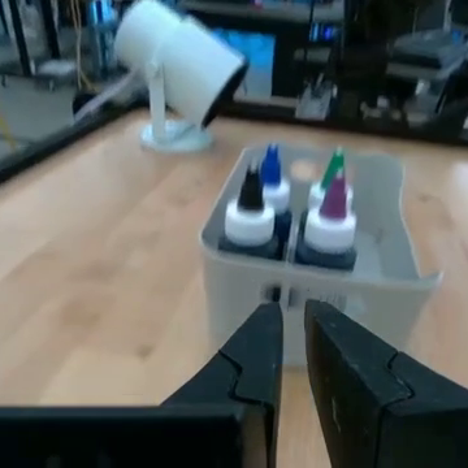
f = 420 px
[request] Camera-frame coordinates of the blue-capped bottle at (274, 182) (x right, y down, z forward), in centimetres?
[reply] (1.5, -3.5, 26.6)
